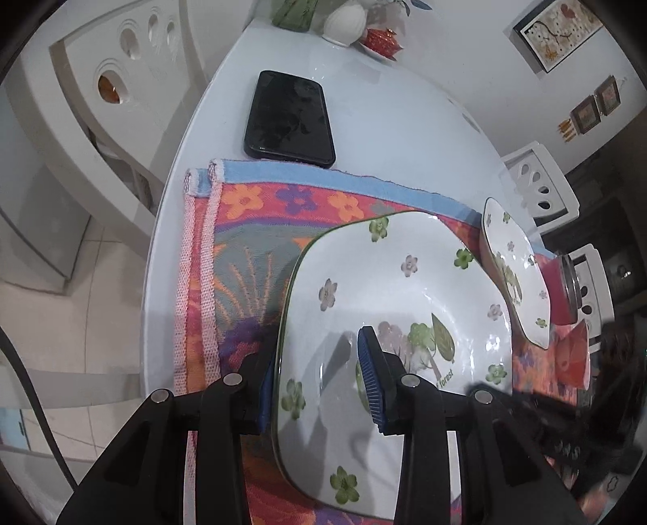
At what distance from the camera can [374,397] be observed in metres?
0.078

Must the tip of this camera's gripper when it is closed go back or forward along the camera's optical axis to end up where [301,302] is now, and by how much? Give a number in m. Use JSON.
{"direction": "back", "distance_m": 0.025}

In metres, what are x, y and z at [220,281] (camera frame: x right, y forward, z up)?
(-0.051, 0.120, -0.006)

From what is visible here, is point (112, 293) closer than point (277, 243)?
No

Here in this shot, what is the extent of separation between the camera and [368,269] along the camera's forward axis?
0.141 metres

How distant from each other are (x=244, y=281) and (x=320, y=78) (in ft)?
1.061

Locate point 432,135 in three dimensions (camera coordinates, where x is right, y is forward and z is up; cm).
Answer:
(18.9, 34.4, 22.7)

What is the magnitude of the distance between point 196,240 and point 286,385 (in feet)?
0.299

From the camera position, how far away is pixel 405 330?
0.479 ft

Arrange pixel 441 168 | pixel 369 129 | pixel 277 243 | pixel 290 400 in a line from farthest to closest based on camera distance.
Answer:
pixel 441 168
pixel 369 129
pixel 277 243
pixel 290 400

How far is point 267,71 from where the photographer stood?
0.220 m

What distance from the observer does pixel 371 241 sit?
137 mm

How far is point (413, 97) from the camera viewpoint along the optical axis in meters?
0.413

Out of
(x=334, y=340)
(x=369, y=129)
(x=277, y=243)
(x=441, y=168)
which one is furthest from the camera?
(x=441, y=168)

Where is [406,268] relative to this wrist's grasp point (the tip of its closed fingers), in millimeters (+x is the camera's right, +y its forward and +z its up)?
(56, 25, 36)

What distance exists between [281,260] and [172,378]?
88 millimetres

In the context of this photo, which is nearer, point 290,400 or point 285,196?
point 290,400

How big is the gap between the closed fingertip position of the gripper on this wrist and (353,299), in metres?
0.026

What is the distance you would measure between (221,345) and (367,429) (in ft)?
0.281

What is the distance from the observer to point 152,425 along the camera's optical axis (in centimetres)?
4.9

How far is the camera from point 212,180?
142mm

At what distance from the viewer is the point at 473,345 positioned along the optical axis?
158 mm

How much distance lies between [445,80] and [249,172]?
0.864 meters

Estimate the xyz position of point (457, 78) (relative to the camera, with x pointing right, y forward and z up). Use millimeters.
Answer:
(473, 564, 662)

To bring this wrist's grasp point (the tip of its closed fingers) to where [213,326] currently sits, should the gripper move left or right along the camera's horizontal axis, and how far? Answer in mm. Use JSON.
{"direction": "left", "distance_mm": 51}

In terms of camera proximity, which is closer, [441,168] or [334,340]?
[334,340]

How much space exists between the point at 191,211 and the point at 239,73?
0.718ft
